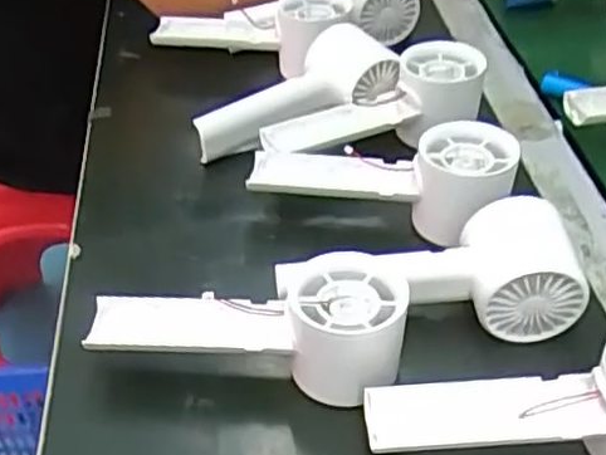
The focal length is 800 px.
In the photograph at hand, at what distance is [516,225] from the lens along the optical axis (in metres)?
0.422

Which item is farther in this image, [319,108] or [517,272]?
[319,108]

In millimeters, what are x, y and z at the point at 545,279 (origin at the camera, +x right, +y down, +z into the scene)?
(119, 27, 399)

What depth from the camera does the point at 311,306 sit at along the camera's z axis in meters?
0.376

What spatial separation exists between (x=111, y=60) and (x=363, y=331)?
1.441 feet

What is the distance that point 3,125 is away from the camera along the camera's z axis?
34.67 inches

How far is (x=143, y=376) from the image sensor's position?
1.374ft

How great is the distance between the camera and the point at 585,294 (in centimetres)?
40.8

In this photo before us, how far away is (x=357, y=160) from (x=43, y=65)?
37.0 centimetres

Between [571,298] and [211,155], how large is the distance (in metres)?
0.267

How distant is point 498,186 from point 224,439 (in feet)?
0.707

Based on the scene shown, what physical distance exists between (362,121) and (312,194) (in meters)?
0.091

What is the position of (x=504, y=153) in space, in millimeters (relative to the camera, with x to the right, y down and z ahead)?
(117, -42, 481)

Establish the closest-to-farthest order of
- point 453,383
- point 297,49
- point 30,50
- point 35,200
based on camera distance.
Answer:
point 453,383 < point 297,49 < point 30,50 < point 35,200

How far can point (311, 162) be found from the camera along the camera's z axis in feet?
1.701

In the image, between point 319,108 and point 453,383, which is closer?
point 453,383

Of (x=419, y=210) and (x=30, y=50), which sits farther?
(x=30, y=50)

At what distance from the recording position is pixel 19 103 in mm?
824

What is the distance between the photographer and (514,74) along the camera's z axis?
0.661 meters

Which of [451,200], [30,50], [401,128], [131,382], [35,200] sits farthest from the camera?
[35,200]

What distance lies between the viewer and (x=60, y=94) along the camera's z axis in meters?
0.763

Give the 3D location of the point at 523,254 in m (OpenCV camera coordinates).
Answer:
(0.110, 0.014, 0.406)

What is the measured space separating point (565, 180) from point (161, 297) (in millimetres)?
290
